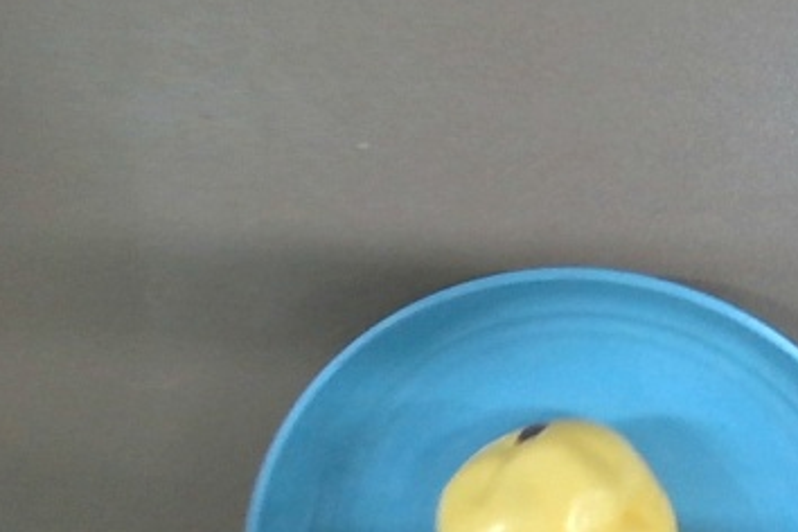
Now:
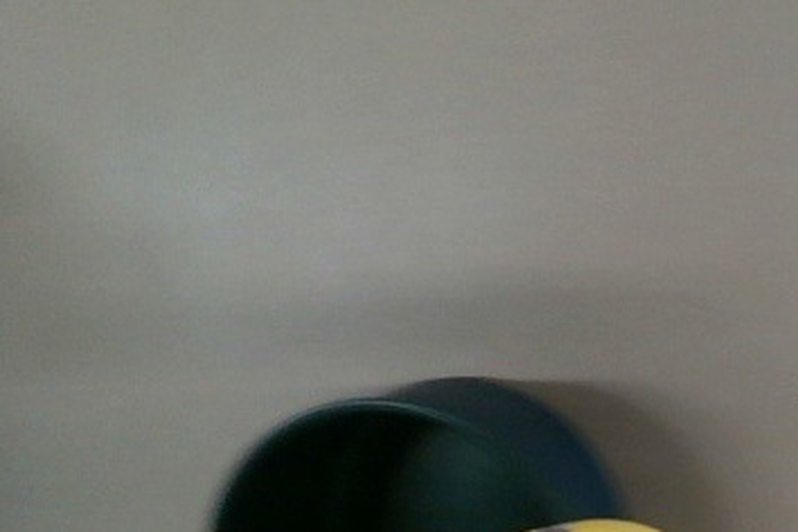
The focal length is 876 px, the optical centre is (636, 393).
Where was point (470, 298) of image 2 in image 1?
out of view
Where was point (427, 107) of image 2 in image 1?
out of view
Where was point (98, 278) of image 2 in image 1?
out of view
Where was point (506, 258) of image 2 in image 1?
out of view
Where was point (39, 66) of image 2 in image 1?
out of view
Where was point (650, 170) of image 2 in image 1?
out of view
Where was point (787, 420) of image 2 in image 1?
out of view
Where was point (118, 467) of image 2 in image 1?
out of view
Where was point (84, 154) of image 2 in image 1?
out of view
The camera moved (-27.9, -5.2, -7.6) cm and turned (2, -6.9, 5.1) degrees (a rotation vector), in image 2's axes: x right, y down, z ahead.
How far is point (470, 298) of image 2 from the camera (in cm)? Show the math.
Match in image 1: out of view, so can't triangulate
Depth ≈ 40.0 cm
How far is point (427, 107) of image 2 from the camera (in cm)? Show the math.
Match in image 1: out of view, so can't triangulate
Depth ≈ 38.8 cm
